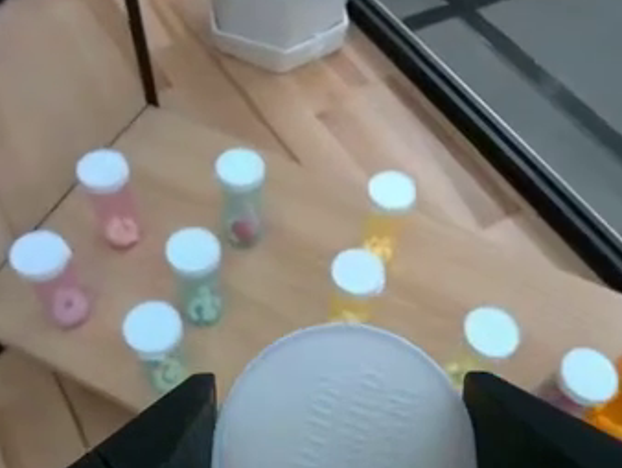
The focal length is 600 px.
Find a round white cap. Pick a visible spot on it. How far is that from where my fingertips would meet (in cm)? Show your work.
Where the fingertips would meet: at (354, 405), depth ≈ 10.9 cm
Round white cap: at (151, 325), depth ≈ 27.0 cm
Ahead = object depth − fingertip depth = 27.0 − 10.9 = 16.1 cm
Right of the fingertips ≈ -7.6 cm
Down from the fingertips ≈ -0.9 cm
Straight-line distance = √(ahead² + right² + down²) = √(16.1² + (-7.6)² + (-0.9)²) = 17.8 cm
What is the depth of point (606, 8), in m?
2.041
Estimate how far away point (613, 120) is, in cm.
176.6
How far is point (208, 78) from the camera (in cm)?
50.9
